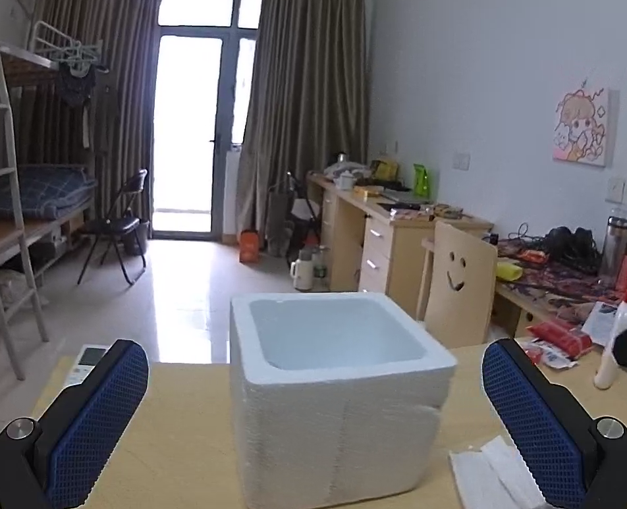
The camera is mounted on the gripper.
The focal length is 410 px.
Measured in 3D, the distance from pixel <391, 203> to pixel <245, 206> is 1.79 m.
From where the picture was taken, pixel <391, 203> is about 2.19 m away.
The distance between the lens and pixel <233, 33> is 3.34 m.
